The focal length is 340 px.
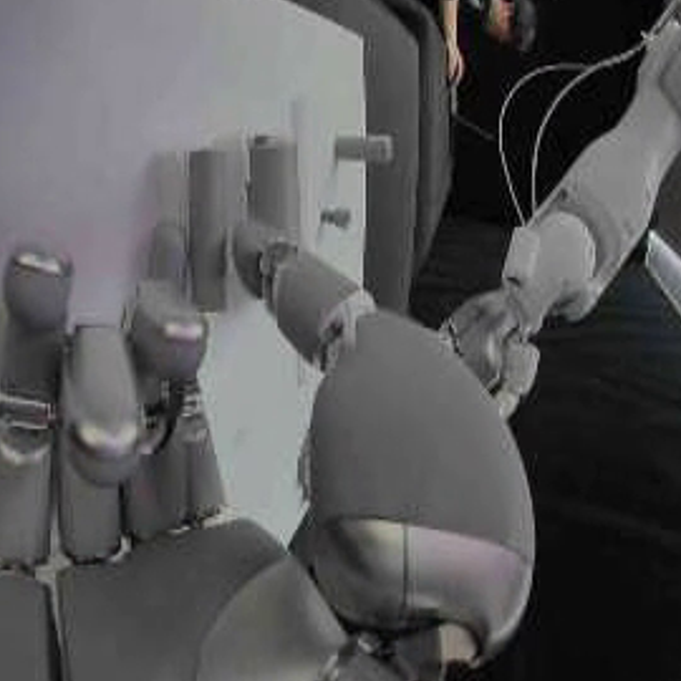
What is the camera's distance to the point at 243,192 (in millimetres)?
172

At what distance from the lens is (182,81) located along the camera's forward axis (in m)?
0.121

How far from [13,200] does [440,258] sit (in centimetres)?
245.3

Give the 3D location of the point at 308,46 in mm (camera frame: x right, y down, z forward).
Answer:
(-12, -172, 215)

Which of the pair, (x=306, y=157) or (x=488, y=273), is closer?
(x=306, y=157)

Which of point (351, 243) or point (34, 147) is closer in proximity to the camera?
point (34, 147)

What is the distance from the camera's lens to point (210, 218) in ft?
0.425

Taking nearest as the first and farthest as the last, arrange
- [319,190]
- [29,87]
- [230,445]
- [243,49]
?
[29,87] → [243,49] → [230,445] → [319,190]

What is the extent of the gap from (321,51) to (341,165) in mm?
81

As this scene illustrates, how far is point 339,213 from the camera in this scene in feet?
0.800

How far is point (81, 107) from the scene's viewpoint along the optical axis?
82 mm

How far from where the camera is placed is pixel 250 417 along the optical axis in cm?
21.6

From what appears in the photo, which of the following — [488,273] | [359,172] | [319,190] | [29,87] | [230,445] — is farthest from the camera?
[488,273]

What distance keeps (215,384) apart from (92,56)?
0.461 feet

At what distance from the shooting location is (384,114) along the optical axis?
0.421 m

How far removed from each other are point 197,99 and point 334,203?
0.159 metres

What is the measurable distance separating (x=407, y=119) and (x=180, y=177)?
1.739 ft

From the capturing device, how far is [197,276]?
134mm

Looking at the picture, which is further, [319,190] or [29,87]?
[319,190]

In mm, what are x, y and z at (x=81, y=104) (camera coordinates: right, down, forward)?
(-85, -68, 82)

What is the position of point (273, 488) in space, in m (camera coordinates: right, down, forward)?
(-0.052, 0.100, 0.272)

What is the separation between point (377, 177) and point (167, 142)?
1.090 feet

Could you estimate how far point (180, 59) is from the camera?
0.385 feet
